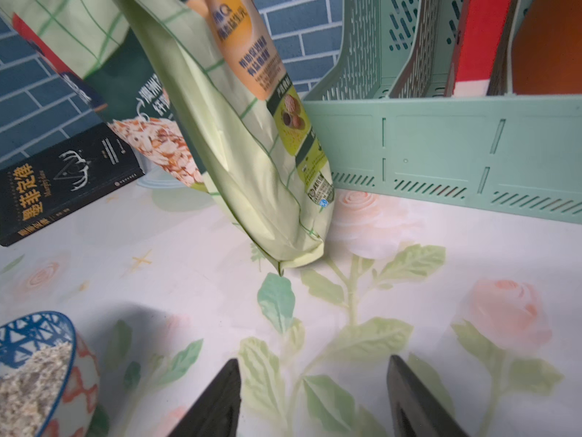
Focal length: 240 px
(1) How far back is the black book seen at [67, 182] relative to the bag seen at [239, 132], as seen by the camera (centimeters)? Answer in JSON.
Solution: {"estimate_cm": 30.2}
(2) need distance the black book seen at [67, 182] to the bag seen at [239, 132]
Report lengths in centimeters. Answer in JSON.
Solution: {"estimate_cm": 45.7}
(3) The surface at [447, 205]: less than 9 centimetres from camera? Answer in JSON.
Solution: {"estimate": false}
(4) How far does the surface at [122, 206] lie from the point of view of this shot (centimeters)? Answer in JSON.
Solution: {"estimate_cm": 38.9}
